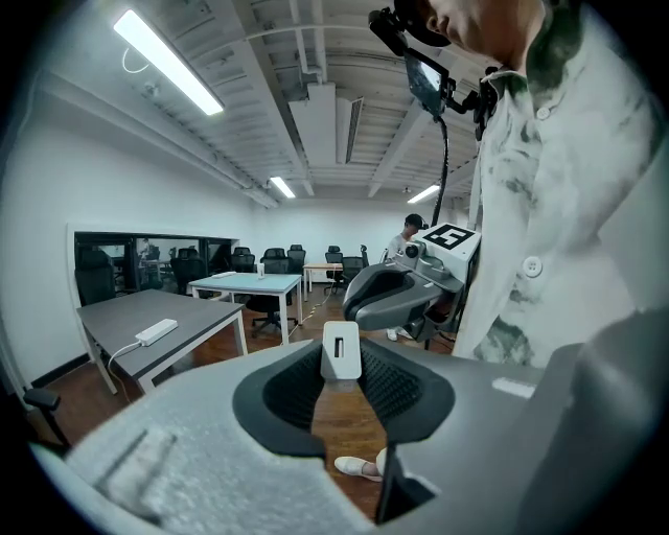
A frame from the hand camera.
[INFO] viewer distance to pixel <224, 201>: 2.73 meters.
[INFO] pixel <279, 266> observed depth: 2.01 meters.
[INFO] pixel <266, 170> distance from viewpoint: 2.85 meters.
